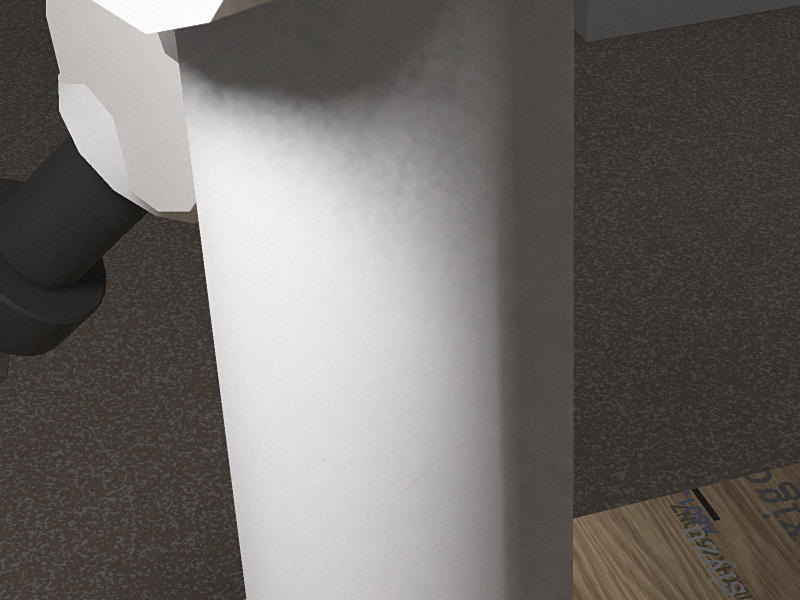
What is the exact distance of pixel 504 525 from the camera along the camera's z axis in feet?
1.283

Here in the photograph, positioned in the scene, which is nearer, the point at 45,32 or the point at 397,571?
the point at 397,571

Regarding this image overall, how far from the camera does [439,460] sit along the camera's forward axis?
1.229ft

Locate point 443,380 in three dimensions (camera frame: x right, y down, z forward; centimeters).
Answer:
(0.9, 1.6, 36.5)

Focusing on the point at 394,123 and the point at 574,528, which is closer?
the point at 394,123

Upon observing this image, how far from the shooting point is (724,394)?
2238mm

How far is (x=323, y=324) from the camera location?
1.170 ft

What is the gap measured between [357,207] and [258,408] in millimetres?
59

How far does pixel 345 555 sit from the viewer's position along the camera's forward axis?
38.8 cm

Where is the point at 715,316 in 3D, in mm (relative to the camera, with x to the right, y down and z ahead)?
(418, 22, 2378)

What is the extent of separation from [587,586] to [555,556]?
0.462 metres

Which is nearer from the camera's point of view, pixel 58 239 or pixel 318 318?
pixel 318 318

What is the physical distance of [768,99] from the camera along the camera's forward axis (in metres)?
2.872

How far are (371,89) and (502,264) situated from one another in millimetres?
50

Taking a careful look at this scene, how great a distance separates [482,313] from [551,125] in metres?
0.040

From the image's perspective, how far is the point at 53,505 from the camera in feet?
6.847

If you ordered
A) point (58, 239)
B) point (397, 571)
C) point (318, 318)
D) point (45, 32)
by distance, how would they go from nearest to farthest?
point (318, 318) < point (397, 571) < point (58, 239) < point (45, 32)

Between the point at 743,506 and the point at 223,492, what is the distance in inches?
49.45

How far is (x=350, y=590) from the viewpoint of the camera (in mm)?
394

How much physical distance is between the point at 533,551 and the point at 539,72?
0.384 feet

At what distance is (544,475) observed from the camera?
396 mm

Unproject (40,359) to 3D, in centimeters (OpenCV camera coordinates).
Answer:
(-46.6, 7.7, 232.5)

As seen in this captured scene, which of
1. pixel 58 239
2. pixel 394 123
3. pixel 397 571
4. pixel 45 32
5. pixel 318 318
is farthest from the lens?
pixel 45 32
